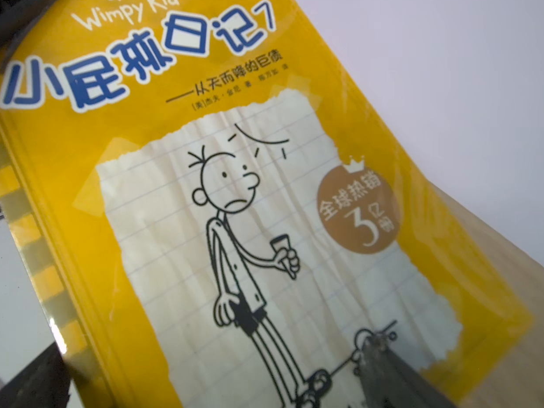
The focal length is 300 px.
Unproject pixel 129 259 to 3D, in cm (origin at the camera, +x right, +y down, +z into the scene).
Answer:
(-5.0, 1.8, 9.5)

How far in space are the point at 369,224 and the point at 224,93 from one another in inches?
3.30

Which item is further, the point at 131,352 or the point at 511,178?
the point at 511,178

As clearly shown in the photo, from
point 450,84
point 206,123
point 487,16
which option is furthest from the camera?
point 450,84

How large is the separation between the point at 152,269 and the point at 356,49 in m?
0.384

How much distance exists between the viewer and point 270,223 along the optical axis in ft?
0.404

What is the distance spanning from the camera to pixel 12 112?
8.6 centimetres

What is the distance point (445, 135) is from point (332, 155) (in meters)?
0.304

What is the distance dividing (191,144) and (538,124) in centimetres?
37.4

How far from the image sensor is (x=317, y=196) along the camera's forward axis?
0.135 m

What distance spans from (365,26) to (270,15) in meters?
0.271

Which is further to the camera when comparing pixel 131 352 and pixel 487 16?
pixel 487 16

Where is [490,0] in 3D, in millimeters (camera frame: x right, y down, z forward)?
(202, -181, 319)

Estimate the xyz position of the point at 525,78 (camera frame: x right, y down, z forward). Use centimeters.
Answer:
(23.8, -11.4, 33.5)

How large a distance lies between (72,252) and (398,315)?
0.129 metres

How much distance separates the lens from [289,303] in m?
0.119

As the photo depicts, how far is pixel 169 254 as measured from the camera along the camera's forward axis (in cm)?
10.2

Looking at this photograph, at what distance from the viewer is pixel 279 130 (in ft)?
0.445

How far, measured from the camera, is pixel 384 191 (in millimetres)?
149

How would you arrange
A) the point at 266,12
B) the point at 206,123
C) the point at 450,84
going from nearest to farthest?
the point at 206,123 → the point at 266,12 → the point at 450,84

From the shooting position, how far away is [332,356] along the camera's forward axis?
0.397ft

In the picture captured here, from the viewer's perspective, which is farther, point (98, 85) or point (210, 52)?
point (210, 52)

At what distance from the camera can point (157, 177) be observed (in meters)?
0.103
